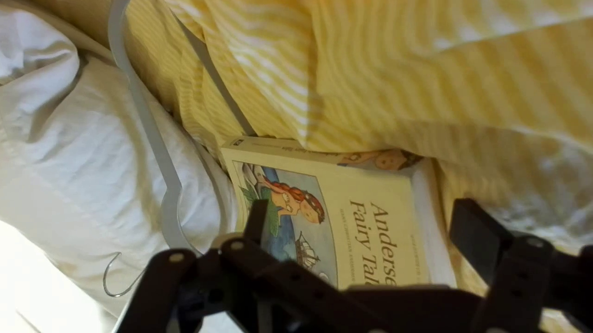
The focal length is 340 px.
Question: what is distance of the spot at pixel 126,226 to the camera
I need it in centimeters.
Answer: approx. 34.1 centimeters

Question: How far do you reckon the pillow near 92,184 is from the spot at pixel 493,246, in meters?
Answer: approx. 0.320 meters

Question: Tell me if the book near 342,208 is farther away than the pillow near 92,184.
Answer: no

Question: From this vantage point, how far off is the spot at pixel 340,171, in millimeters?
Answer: approx. 204 millimeters

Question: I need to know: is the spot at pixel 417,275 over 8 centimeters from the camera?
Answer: yes

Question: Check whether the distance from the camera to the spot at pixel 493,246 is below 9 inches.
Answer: yes

